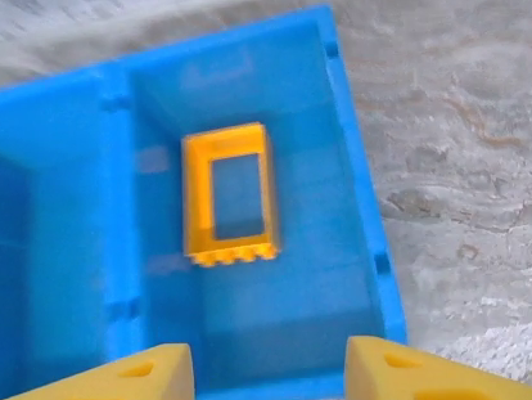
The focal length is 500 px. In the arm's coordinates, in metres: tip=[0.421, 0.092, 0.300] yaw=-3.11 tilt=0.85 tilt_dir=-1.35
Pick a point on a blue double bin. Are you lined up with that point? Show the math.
Blue double bin: pixel (357, 160)
Going straight down, the gripper lands at: (353, 372)
Offset right in the picture ≈ 0.018 m
Offset up in the picture ≈ 0.112 m
Picture right, in the arm's axes = (cos(yaw), sin(yaw)) = (cos(-3.11), sin(-3.11)) = (-1.000, -0.032)
Picture up, in the arm's axes = (-sin(yaw), cos(yaw)) = (0.032, -1.000)
Move = offset right × picture right + offset up × picture up = 0.018 × (-1.000, -0.032) + 0.112 × (0.032, -1.000) = (-0.014, -0.113) m
Target = tip + move = (0.421, 0.092) + (-0.014, -0.113) = (0.407, -0.021) m
Distance to move = √((-0.014)² + (-0.113)²) = 0.114 m
Lined up (within 0.02 m)? 0.114 ≥ 0.02, so no
